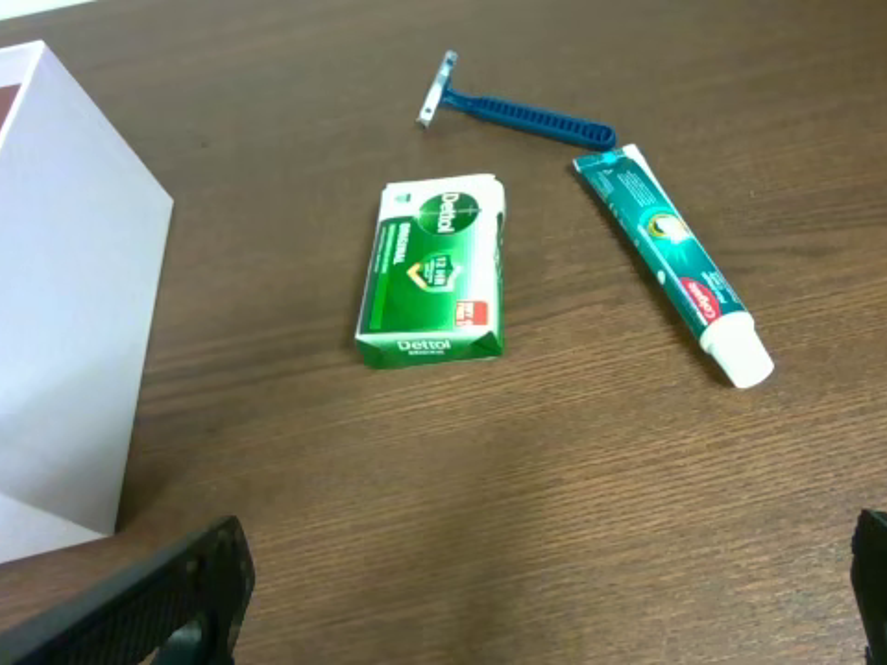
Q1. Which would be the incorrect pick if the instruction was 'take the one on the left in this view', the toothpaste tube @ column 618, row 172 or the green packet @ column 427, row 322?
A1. the toothpaste tube

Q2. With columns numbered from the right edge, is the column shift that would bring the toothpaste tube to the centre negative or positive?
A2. positive

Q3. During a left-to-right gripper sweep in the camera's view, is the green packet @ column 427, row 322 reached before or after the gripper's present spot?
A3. before

